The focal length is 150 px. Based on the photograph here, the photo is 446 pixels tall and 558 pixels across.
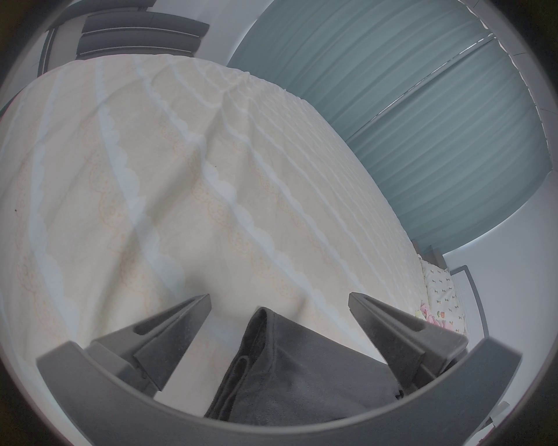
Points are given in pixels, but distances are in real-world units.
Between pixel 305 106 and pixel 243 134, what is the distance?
81.8 centimetres

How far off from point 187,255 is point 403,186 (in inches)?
66.38

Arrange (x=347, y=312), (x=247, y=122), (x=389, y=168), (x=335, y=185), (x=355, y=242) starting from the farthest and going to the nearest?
(x=389, y=168)
(x=335, y=185)
(x=355, y=242)
(x=247, y=122)
(x=347, y=312)

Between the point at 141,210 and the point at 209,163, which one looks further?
the point at 209,163

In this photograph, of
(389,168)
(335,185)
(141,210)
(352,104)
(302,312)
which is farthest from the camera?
(389,168)

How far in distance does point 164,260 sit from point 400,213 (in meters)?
1.80

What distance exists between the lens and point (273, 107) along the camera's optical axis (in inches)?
14.47

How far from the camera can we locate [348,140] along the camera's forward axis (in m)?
1.21

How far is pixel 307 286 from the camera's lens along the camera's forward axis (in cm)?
14.7

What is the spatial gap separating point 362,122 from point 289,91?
808 millimetres

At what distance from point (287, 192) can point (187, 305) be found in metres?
0.17

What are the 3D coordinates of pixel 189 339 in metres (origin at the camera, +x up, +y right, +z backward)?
(-0.063, -0.048, -0.062)

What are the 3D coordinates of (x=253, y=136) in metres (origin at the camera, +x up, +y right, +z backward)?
(0.133, -0.038, -0.212)

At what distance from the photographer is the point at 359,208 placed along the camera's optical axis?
0.37 meters

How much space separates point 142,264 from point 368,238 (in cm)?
38.6

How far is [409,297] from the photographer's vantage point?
1.268ft

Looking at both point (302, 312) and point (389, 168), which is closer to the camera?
point (302, 312)

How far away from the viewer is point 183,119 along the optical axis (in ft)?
0.47

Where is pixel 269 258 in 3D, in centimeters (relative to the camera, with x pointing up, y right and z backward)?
(-3.2, -0.8, -13.5)

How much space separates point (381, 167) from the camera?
1.19 m

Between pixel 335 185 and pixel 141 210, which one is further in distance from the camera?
pixel 335 185

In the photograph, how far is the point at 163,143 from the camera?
4.40 inches

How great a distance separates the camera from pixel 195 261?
9.6 centimetres
